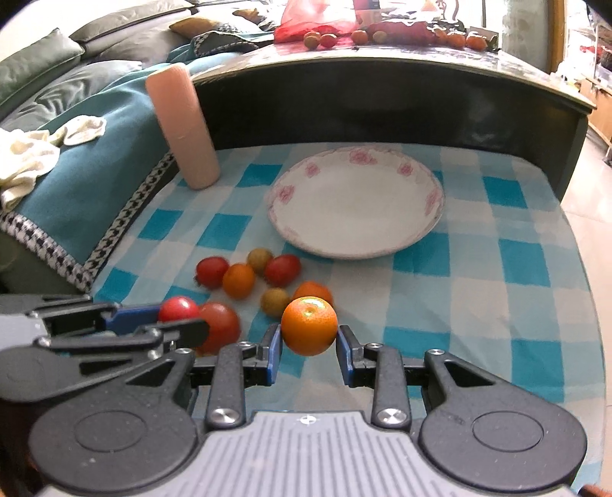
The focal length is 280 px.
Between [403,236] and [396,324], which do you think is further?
[403,236]

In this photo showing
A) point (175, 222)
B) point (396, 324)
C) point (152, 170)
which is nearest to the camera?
point (396, 324)

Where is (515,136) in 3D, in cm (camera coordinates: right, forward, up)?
(29.0, 28.7, 18.1)

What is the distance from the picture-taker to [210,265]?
0.853ft

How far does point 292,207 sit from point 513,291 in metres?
0.24

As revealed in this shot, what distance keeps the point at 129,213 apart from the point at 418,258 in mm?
381

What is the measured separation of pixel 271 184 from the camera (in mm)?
365

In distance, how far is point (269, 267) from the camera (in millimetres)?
251

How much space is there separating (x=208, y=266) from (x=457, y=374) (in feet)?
0.77

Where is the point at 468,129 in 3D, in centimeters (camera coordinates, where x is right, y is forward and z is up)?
(22.0, 31.1, 18.6)

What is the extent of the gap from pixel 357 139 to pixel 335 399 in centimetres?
34.5

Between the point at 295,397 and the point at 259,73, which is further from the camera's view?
the point at 259,73

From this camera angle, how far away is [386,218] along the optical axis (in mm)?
283

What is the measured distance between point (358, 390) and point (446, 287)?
0.386ft

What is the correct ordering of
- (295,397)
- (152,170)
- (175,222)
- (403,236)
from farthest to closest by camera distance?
(152,170), (175,222), (403,236), (295,397)

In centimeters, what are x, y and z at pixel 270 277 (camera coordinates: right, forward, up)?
(-3.2, 24.9, -1.0)

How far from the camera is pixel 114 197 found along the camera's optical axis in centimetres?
31.7

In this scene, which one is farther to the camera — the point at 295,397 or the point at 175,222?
the point at 175,222

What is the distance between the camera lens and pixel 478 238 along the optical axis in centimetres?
25.2

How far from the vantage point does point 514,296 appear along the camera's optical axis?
20.5 cm

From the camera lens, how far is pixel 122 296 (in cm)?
28.1

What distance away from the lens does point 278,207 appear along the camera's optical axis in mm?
294

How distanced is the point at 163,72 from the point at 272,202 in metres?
0.22
